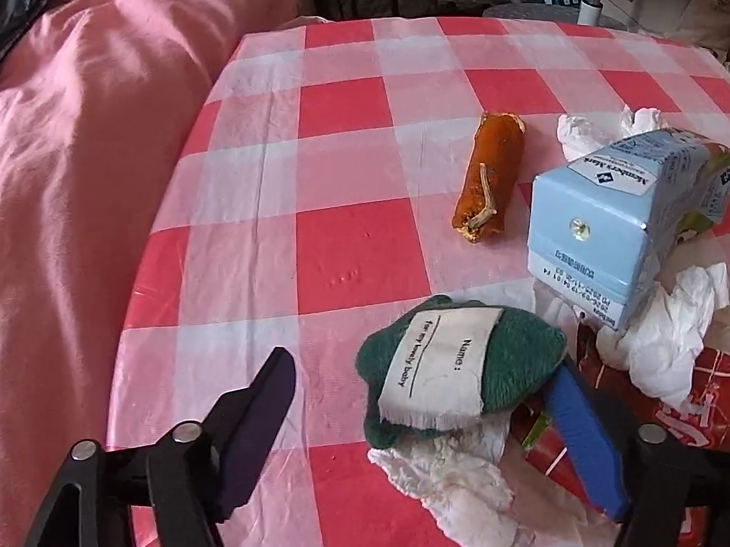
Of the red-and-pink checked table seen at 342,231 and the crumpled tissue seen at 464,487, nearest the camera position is the crumpled tissue.
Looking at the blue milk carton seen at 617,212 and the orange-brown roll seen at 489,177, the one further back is the orange-brown roll.
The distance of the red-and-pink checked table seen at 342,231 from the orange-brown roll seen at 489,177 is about 2.8in.
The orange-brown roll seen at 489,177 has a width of 1.0in.
